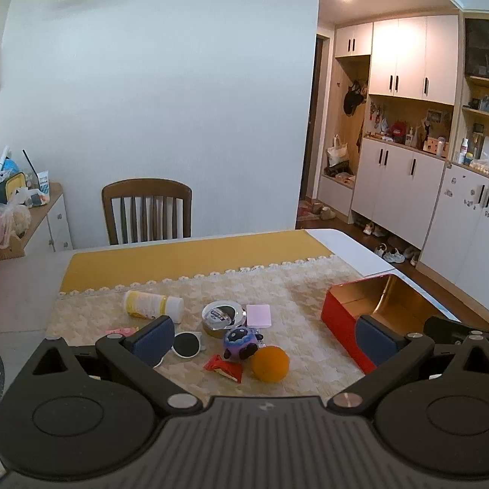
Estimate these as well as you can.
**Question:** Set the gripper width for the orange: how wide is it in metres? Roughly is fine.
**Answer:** about 0.05 metres

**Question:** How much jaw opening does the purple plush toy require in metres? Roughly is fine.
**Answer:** about 0.05 metres

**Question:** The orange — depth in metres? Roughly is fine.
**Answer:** about 0.36 metres

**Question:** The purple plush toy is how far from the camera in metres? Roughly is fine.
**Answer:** about 0.39 metres

